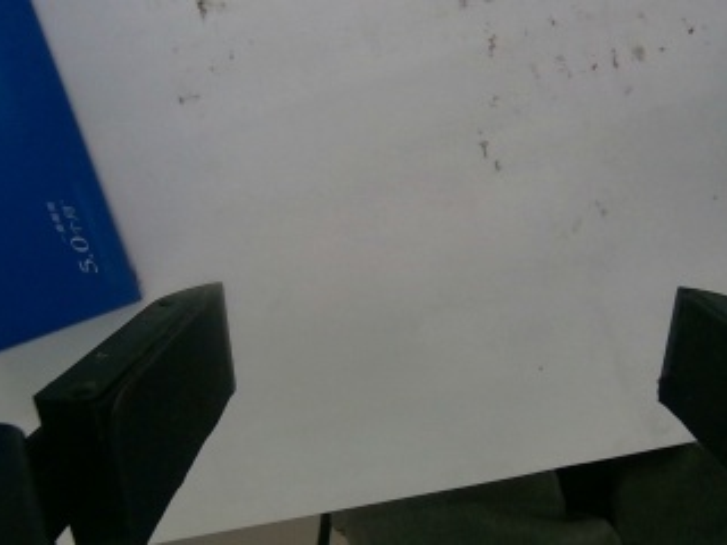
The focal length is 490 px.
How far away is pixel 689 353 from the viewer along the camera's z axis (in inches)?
3.24

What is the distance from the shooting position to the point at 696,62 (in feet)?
0.66

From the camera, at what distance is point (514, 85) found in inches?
8.48

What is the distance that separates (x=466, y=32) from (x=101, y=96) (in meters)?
0.18

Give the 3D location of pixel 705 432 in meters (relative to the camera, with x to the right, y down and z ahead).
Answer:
(0.058, 0.027, 0.079)

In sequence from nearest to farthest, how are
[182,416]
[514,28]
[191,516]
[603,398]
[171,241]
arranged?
[182,416]
[514,28]
[603,398]
[171,241]
[191,516]

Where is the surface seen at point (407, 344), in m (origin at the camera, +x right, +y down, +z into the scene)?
(0.022, 0.035, 0.243)

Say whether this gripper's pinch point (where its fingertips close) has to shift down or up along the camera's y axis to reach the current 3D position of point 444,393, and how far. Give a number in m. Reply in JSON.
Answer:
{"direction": "down", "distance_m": 0.053}

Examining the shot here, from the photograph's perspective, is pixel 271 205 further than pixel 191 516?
No

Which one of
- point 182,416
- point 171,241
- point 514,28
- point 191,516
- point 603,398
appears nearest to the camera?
point 182,416

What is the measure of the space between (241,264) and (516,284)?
13.5 centimetres

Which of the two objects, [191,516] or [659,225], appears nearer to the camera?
[659,225]

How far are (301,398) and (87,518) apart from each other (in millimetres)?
194

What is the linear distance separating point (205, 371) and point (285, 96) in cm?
17.3

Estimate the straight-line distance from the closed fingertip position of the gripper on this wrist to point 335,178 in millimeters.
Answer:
136

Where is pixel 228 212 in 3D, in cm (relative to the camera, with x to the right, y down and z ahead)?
(-6.6, -2.9, 24.6)

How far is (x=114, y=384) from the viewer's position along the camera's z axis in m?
0.07

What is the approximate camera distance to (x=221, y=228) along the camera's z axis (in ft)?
0.81

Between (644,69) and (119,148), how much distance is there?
247mm

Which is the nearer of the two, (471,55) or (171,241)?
(471,55)

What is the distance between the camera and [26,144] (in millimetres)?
213

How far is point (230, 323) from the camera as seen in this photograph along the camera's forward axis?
256mm

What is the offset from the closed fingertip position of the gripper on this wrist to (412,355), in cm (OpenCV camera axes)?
(0.7, 3.4, 13.1)

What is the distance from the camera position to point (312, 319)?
249mm

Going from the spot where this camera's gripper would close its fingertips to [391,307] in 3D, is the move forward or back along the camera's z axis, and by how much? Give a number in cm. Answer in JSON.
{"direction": "forward", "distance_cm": 12.9}

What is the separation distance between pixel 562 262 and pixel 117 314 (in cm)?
22.6

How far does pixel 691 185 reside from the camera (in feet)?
0.69
